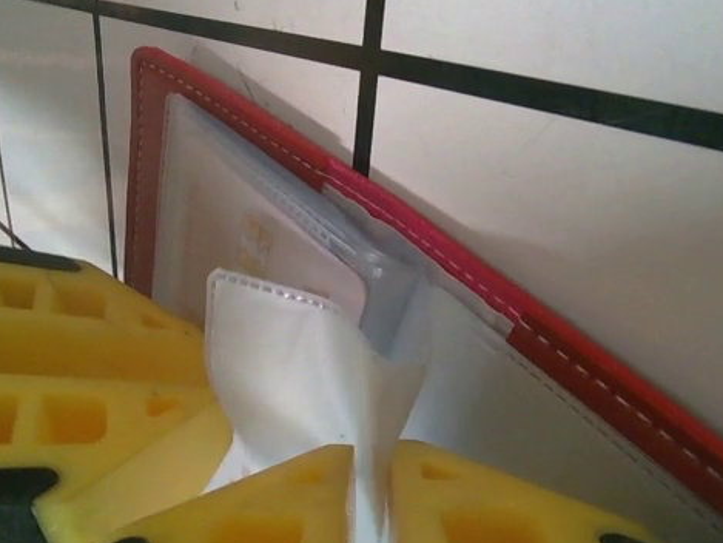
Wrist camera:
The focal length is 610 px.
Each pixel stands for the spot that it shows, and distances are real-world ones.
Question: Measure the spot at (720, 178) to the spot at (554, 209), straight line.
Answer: Looks like 20 mm.

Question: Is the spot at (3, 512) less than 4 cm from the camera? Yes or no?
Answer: no

